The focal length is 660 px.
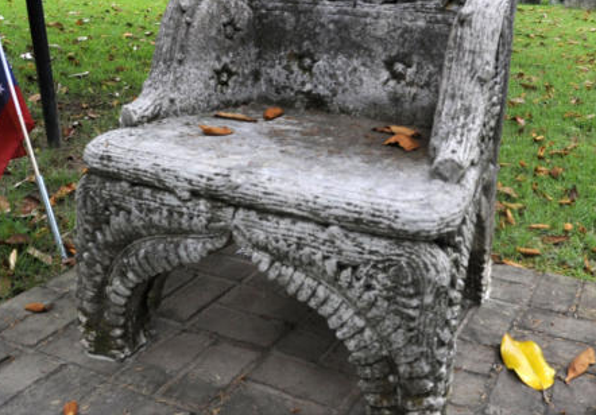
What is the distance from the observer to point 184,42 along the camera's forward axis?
227cm

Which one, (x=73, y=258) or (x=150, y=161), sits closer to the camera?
(x=150, y=161)

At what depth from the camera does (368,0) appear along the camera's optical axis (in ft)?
7.82

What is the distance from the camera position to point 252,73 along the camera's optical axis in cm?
258

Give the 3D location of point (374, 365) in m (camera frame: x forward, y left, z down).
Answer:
(1.71, -0.20, 0.41)

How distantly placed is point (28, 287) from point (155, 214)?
108cm

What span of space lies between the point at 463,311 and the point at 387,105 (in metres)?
0.81

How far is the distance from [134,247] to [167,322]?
52cm

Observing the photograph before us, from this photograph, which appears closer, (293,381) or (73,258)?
(293,381)

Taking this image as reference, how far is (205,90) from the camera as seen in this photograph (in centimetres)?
238

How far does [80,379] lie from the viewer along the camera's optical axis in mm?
2087

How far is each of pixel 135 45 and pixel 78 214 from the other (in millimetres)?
4832

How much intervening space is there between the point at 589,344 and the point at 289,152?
126 cm

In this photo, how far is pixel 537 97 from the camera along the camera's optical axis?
515cm

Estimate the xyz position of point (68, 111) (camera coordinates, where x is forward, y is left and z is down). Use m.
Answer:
(4.63, 1.55, -0.66)

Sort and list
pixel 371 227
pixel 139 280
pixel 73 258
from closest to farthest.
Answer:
pixel 371 227 < pixel 139 280 < pixel 73 258

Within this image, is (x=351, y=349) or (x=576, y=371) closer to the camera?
(x=351, y=349)

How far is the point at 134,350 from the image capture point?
2204 millimetres

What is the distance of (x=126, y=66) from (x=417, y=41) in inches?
154

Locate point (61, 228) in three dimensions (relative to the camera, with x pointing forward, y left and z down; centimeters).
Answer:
(312, 108, 10)

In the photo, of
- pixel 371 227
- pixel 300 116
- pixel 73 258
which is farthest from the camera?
pixel 73 258

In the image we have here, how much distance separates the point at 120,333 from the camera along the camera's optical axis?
2.13 m

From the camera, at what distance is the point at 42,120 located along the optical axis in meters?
4.43
